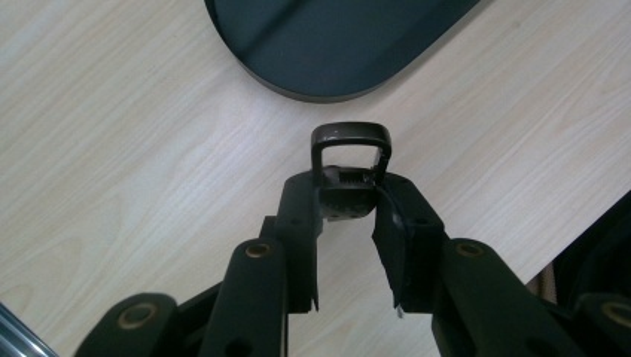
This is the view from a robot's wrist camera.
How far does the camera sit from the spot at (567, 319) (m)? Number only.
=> 0.06
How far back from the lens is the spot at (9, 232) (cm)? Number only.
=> 23
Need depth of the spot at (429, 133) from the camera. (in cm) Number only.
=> 23
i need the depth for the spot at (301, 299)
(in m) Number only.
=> 0.07
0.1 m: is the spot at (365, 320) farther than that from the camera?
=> Yes.
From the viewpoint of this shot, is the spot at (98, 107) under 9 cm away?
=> No.
